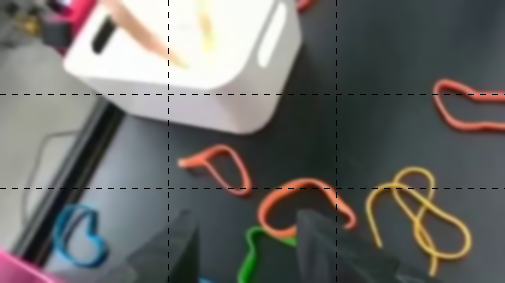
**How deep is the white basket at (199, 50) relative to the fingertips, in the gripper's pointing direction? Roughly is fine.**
33 centimetres.

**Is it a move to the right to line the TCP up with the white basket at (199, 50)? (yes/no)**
No.

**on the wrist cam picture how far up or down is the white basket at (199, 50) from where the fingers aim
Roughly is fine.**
Up 2 centimetres.

